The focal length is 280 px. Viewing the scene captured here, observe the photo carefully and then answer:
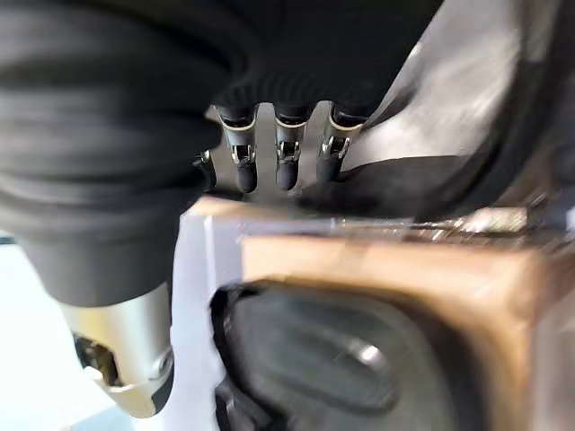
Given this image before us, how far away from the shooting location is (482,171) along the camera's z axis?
134 millimetres

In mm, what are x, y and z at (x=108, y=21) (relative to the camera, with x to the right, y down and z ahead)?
(-23, -29, 39)

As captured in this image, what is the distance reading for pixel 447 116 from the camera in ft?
0.473

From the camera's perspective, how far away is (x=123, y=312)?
7.0 cm

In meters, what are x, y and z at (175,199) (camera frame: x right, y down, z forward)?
(-0.022, -0.007, 0.064)

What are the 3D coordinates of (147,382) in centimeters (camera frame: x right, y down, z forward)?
(-3.8, 4.6, 8.6)

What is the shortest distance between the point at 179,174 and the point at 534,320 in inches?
6.31

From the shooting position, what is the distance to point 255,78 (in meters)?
0.070

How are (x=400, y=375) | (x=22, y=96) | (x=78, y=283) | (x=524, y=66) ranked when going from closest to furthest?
(x=22, y=96) < (x=78, y=283) < (x=524, y=66) < (x=400, y=375)

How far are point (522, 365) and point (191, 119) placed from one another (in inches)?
6.87

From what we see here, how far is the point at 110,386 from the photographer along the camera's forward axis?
84mm

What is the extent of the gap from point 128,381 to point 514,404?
17.3 centimetres

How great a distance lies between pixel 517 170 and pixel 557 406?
11.2 cm

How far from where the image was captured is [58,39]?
0.038m

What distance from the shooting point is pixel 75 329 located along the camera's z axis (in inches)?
2.81

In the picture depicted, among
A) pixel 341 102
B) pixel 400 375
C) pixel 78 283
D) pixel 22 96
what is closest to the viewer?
pixel 22 96

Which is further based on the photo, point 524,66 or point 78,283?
point 524,66

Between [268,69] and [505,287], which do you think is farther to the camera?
[505,287]

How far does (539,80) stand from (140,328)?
177 millimetres

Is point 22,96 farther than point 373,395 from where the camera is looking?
No

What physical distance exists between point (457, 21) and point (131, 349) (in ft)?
0.626

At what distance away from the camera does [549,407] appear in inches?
5.13

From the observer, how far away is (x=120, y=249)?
6.1 centimetres
